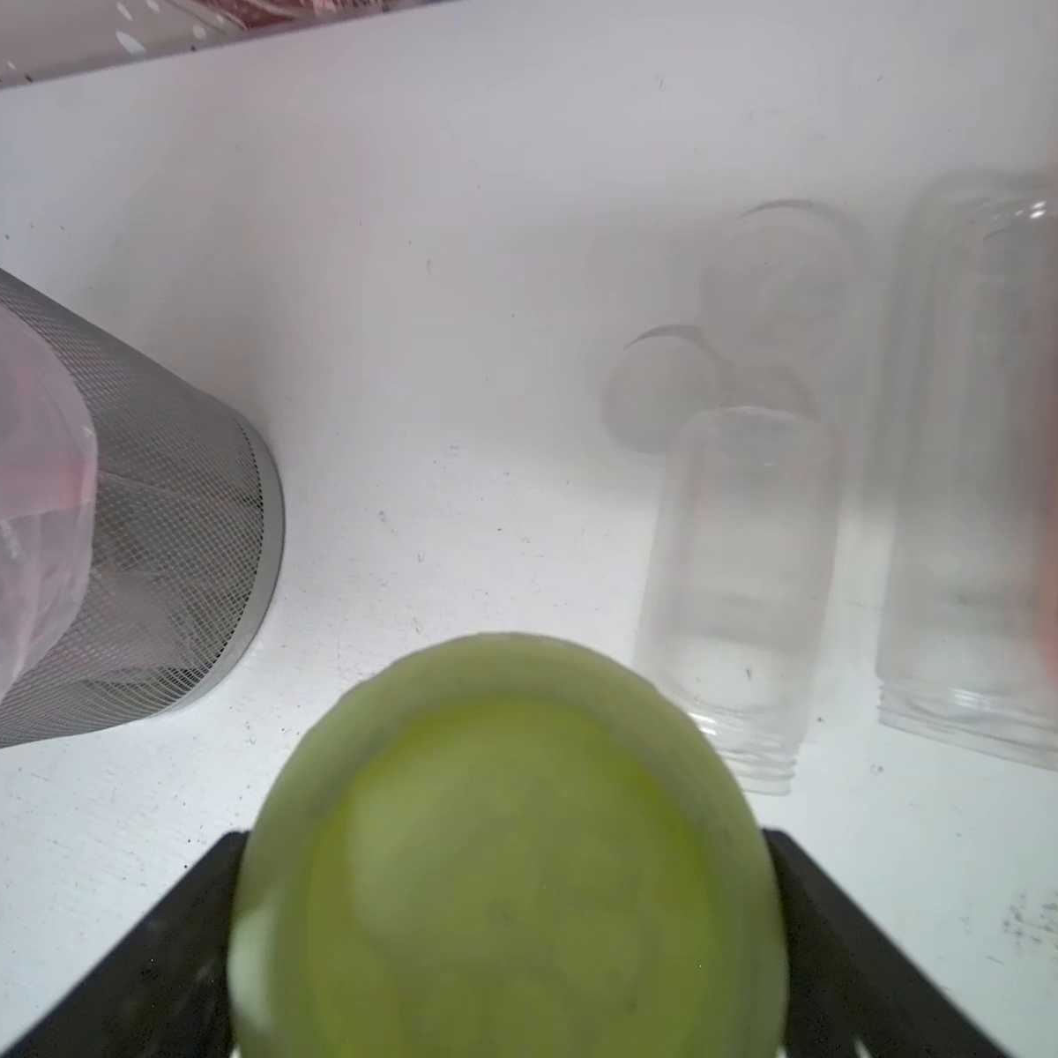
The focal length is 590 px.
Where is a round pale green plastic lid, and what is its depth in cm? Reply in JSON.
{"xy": [505, 879], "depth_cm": 9.0}
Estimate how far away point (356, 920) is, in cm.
8.9
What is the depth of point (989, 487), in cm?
23.6
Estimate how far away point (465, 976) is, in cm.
8.9
